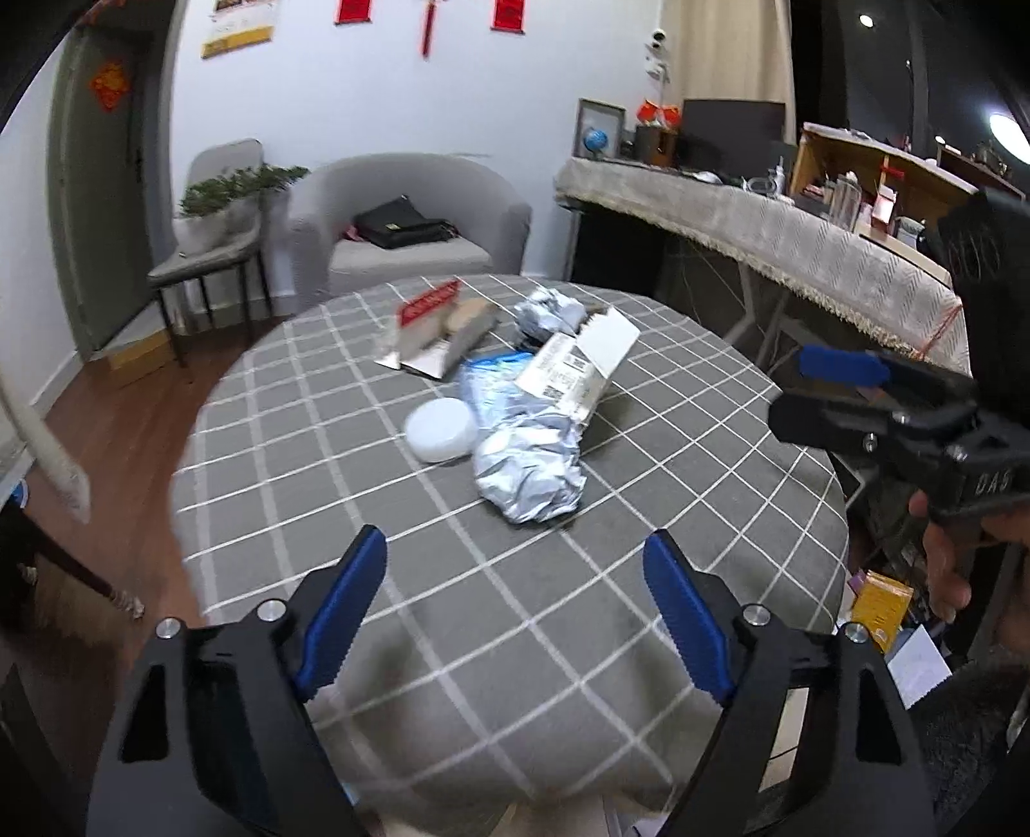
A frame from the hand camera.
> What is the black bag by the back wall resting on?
The black bag is on the seat of the grey armchair.
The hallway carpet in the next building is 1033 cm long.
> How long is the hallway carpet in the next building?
1033 cm
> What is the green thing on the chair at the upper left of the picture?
A leafy potted plant.
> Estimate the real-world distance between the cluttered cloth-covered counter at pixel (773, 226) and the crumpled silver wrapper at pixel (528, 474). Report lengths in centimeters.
91.3
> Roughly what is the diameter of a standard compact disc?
About 12 cm
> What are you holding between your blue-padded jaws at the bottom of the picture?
Nothing, the jaws are empty.
